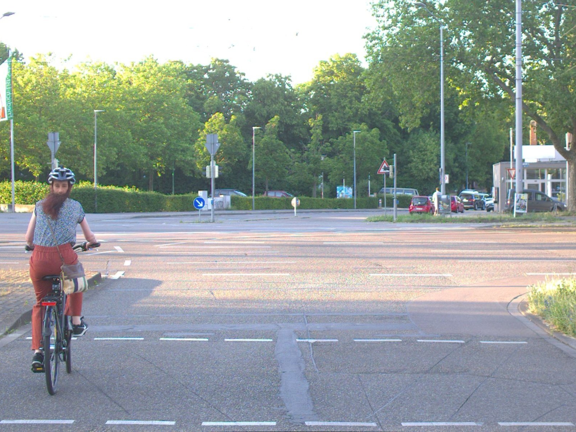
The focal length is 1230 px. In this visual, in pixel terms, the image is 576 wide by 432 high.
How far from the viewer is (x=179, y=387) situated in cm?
1007

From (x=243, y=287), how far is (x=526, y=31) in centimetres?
4547

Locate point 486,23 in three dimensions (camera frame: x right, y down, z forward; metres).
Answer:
(9.81, -9.44, 60.93)

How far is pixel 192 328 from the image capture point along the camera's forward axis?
45.5 feet

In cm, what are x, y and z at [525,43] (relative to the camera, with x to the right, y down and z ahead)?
(1367, -986, 7092)

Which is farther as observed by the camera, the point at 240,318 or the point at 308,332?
the point at 240,318

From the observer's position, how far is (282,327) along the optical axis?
1401 centimetres

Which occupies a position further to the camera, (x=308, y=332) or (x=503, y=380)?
(x=308, y=332)

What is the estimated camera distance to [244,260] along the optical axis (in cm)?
2551

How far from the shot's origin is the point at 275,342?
42.7 ft

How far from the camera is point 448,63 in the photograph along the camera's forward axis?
62755 millimetres

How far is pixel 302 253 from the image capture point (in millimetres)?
27587

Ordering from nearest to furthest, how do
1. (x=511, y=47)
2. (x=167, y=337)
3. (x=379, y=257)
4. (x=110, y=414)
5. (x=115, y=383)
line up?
1. (x=110, y=414)
2. (x=115, y=383)
3. (x=167, y=337)
4. (x=379, y=257)
5. (x=511, y=47)

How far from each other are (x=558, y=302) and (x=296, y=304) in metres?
3.63

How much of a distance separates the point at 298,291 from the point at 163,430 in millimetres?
10904

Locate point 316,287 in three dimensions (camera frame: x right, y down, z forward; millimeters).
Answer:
(454, 1149, 19938)

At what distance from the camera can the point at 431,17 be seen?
63.3 m

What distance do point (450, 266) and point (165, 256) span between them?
21.2 feet

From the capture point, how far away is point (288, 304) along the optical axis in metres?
17.0

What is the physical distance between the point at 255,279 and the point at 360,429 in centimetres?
1282

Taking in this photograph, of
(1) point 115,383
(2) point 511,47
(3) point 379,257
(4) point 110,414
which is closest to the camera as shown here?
(4) point 110,414

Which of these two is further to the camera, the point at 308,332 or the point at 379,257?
the point at 379,257

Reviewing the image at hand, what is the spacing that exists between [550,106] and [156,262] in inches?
1823
